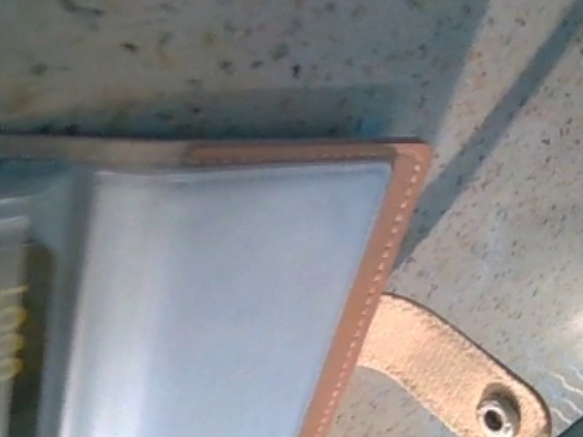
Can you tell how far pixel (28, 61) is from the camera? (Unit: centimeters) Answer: 8.4
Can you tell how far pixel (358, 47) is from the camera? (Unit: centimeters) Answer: 12.6
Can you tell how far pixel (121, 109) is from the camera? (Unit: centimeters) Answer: 9.7
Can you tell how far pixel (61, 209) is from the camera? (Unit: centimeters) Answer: 8.3
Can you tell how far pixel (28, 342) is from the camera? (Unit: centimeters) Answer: 8.7
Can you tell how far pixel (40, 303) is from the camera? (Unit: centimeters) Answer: 8.5
